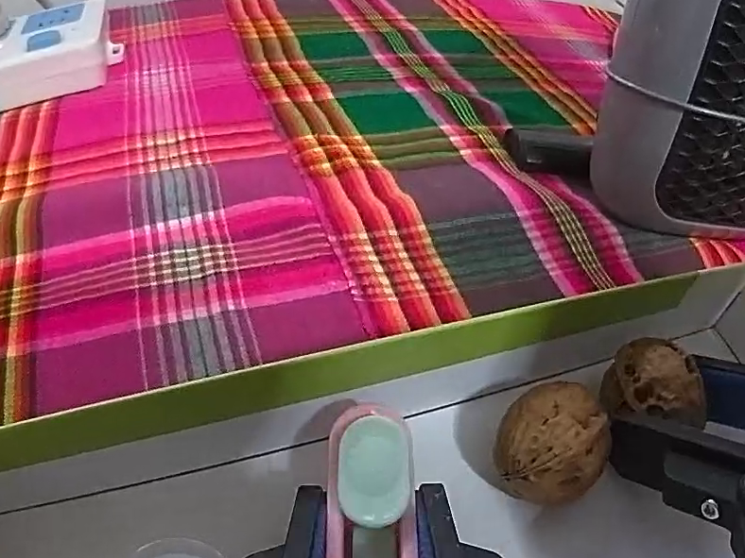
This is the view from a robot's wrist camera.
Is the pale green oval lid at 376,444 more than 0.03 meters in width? no
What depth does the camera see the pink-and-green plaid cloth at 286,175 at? around 20.6 centimeters
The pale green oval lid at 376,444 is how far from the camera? around 11.7 centimeters
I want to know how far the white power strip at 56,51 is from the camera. around 21.7 centimeters
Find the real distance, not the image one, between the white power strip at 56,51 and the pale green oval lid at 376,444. around 23.9 centimeters
